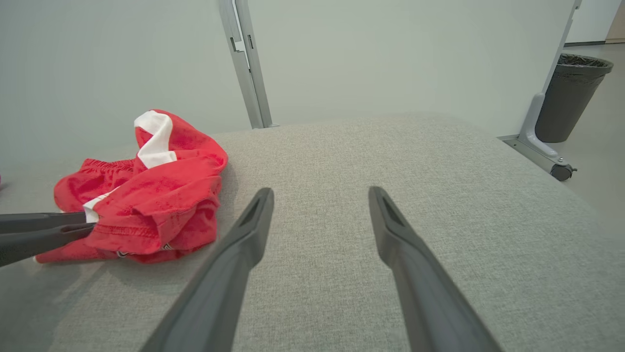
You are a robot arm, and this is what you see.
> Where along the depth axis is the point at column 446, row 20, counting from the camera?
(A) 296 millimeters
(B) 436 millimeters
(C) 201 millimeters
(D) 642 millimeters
(D)
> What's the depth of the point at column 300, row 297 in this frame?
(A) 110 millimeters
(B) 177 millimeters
(B)
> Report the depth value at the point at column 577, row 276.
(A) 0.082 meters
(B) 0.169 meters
(B)
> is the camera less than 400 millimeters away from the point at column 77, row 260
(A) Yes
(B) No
(A)
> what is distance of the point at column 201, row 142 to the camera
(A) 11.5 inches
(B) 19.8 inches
(A)
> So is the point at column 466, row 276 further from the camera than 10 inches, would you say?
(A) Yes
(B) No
(B)
